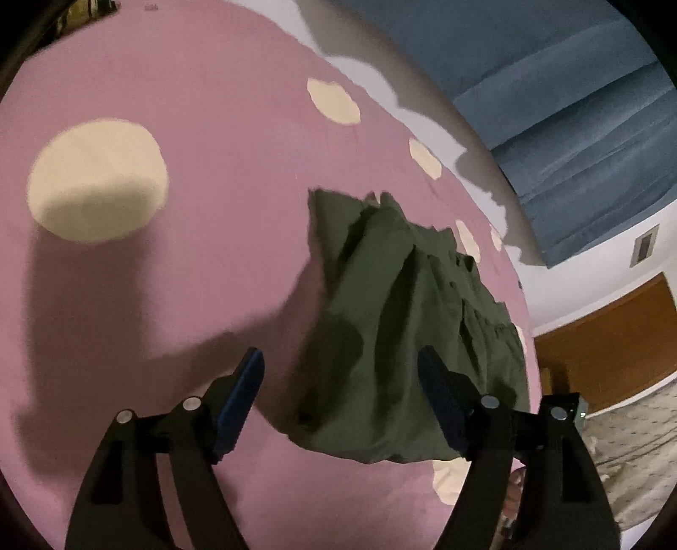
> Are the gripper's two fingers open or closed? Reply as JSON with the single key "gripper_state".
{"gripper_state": "open"}
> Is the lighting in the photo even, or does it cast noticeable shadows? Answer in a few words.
It casts noticeable shadows
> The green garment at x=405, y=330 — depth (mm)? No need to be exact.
The distance from the camera to the green garment at x=405, y=330 comes out to 173 millimetres.
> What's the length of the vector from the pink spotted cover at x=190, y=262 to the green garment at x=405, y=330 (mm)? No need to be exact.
The distance from the pink spotted cover at x=190, y=262 to the green garment at x=405, y=330 is 143 millimetres.
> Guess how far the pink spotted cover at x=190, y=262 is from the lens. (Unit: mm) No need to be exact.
The distance from the camera to the pink spotted cover at x=190, y=262 comes out to 126 millimetres.
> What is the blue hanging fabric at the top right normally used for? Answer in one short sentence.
It is normally used as a curtain to cover a window and block light.
